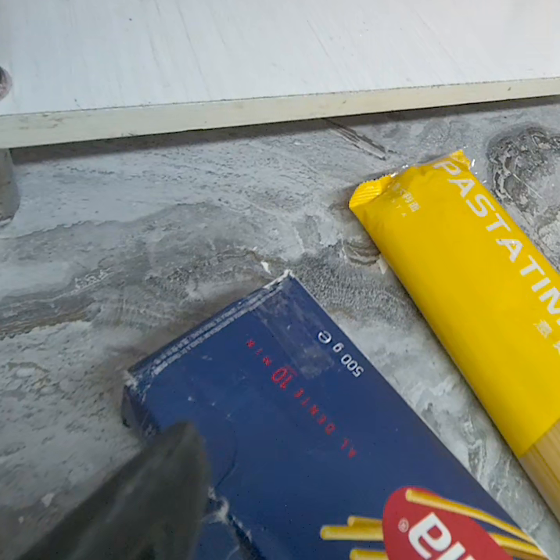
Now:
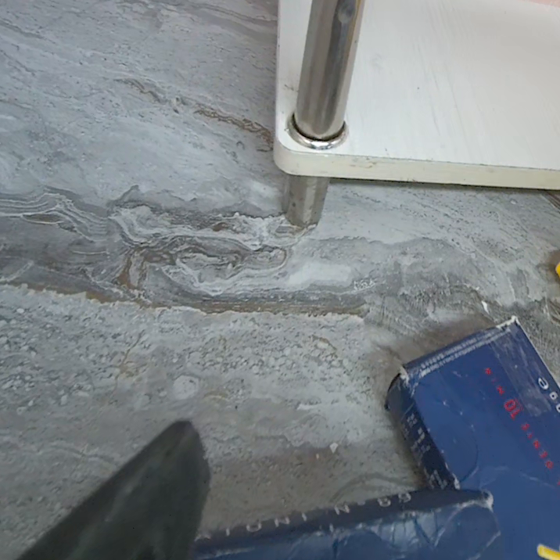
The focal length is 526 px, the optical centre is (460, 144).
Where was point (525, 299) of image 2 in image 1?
[316, 247]
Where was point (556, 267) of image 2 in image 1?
[349, 203]
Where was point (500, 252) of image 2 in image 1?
[283, 201]
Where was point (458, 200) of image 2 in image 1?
[225, 153]
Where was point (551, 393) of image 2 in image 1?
[335, 345]
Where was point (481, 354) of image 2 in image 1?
[241, 325]
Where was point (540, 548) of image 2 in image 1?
[323, 530]
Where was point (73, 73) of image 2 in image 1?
out of view
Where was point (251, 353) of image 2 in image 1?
out of view
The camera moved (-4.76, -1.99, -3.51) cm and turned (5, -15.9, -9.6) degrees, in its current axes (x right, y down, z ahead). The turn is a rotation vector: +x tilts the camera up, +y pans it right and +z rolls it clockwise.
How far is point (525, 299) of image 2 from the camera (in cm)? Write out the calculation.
Same point in image 1: (316, 247)
Lens distortion: small, but non-square pixels can throw off triangulation
Depth ≈ 32.6 cm
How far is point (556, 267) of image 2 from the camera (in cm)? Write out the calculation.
Same point in image 1: (349, 203)
Lens distortion: small, but non-square pixels can throw off triangulation
Depth ≈ 35.3 cm
